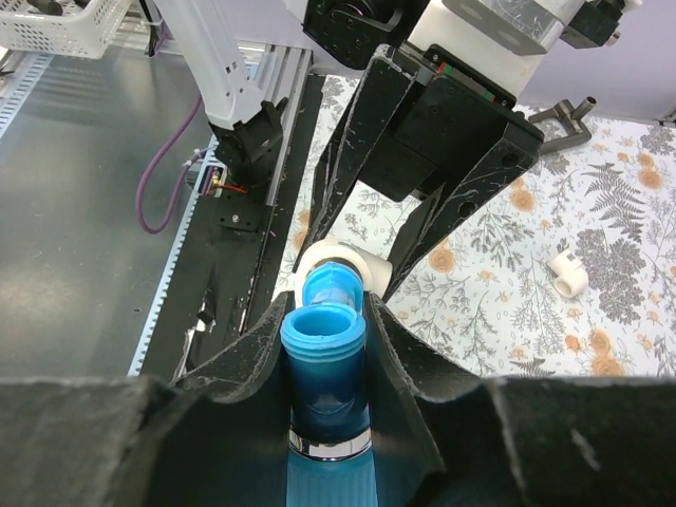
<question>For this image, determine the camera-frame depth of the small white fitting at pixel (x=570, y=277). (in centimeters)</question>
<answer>57.5</answer>
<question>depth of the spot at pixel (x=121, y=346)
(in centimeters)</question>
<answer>53.6</answer>
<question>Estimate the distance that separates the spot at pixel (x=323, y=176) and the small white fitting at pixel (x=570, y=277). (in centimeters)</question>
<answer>46.9</answer>
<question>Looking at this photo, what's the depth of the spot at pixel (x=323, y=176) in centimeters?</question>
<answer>25.9</answer>
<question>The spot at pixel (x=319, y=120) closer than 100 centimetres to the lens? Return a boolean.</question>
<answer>true</answer>
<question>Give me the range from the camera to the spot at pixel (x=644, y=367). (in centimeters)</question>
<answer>55.6</answer>
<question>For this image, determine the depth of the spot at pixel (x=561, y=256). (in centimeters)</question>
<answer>58.4</answer>
